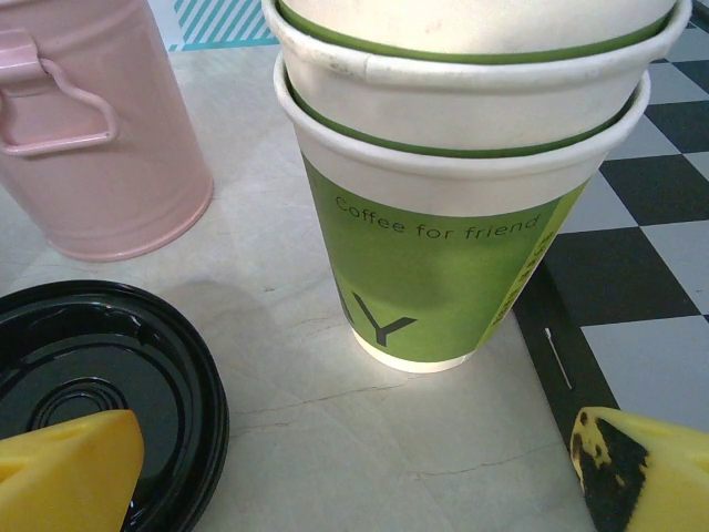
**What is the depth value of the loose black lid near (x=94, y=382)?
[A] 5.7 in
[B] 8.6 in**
[A]

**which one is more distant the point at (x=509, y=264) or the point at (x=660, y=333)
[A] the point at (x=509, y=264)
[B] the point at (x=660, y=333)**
[B]

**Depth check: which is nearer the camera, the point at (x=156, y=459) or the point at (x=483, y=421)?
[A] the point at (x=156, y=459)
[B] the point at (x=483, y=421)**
[A]

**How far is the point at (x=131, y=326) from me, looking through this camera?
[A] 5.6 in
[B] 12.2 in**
[A]

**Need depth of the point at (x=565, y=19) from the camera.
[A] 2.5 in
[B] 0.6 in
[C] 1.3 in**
[A]

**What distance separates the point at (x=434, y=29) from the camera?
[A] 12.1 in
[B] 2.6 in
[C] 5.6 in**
[B]

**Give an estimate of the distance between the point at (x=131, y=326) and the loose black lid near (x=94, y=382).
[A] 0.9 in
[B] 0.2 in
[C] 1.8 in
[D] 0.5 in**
[A]

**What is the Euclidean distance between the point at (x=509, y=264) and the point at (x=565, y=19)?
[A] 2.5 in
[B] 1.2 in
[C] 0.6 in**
[A]

